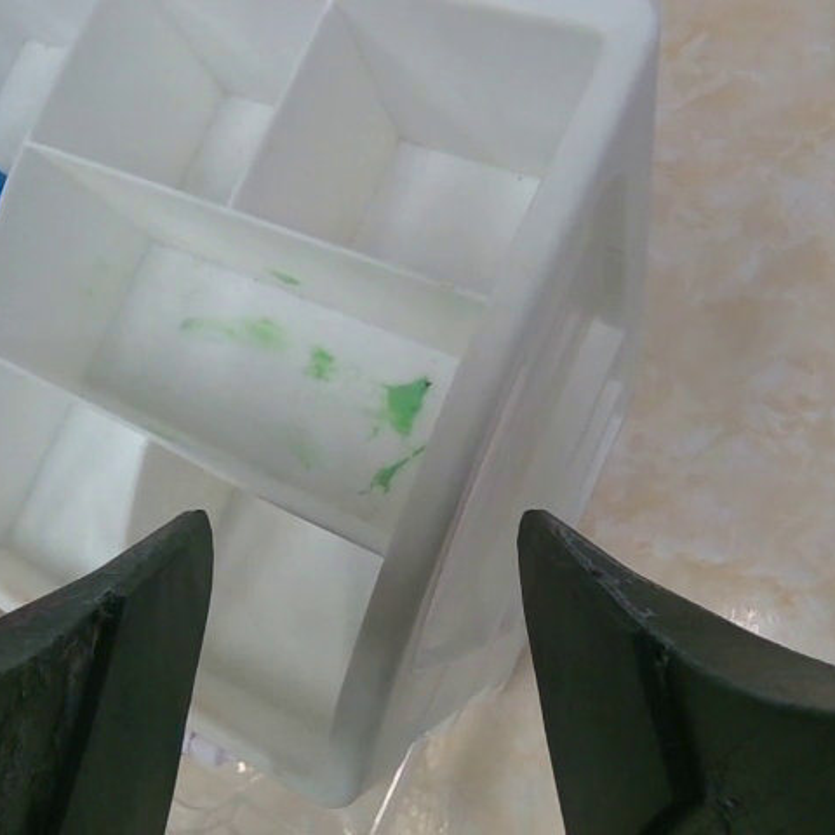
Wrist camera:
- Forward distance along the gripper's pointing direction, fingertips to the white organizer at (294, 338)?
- approx. 70mm
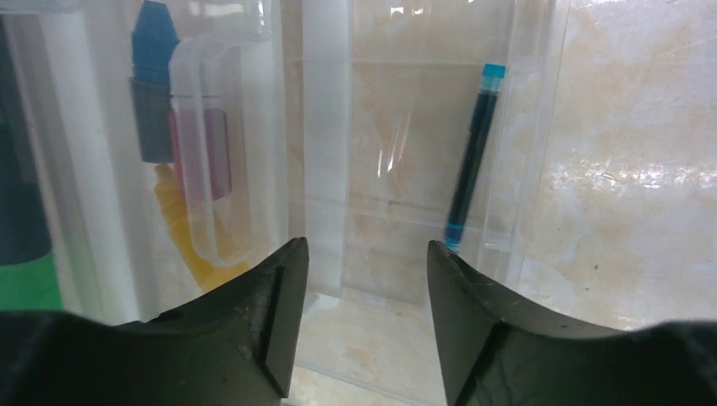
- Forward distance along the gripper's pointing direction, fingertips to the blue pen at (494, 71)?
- approx. 72mm
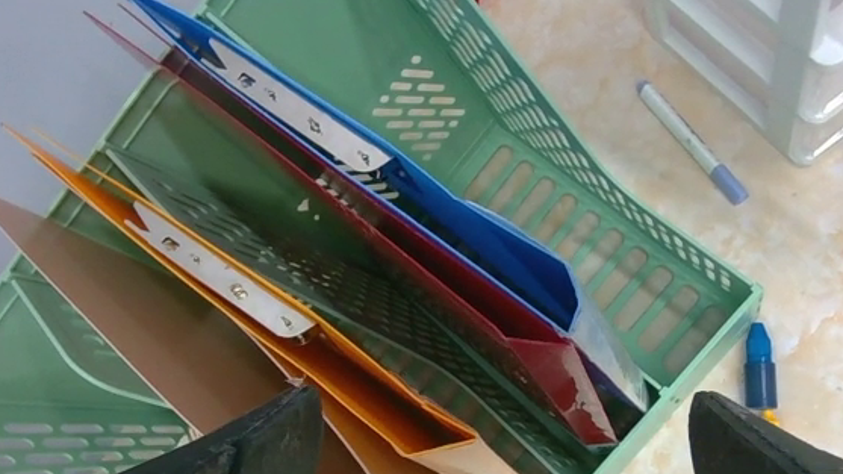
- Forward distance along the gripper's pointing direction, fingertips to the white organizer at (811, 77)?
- approx. 253mm
